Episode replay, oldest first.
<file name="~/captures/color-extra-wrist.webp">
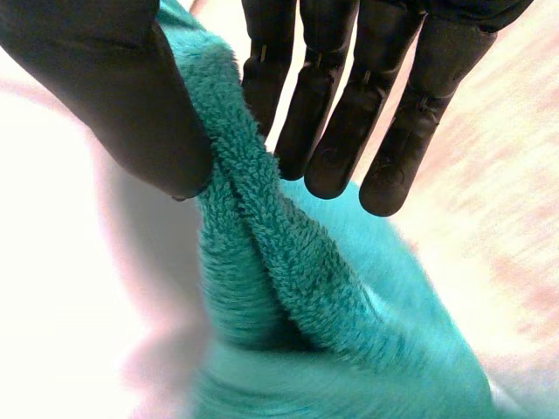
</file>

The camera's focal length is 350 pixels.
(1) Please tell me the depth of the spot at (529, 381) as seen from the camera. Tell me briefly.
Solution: 519 millimeters, roughly.
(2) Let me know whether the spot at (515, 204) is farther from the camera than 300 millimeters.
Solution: Yep
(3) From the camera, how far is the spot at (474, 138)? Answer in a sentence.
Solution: It's 555 millimeters away.
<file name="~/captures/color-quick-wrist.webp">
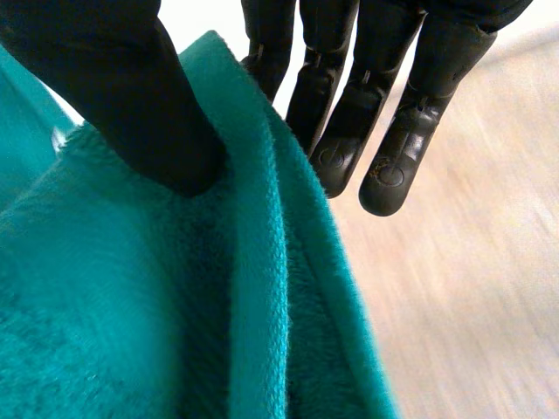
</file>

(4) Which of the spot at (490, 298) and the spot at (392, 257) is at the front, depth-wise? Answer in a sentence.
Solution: The spot at (490, 298) is in front.
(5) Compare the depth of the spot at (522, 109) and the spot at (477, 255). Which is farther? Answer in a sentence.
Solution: I think the spot at (522, 109).
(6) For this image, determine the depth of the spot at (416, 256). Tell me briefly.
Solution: Approximately 616 millimeters.
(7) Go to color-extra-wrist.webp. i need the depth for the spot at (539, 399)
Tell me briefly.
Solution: Roughly 512 millimeters from the viewpoint.
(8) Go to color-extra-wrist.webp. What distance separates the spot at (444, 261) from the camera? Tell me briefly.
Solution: Approximately 578 millimeters.
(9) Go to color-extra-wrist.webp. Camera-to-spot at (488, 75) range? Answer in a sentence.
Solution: I'd estimate 543 millimeters.
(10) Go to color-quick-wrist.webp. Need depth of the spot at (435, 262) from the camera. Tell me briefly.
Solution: About 599 millimeters.
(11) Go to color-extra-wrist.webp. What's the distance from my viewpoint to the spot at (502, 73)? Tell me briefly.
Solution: 533 millimeters, roughly.
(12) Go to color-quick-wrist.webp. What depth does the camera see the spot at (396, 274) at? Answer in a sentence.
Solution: It's about 613 millimeters away.
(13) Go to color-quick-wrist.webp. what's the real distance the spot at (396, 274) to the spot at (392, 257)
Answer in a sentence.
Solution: I'd say 32 millimeters.
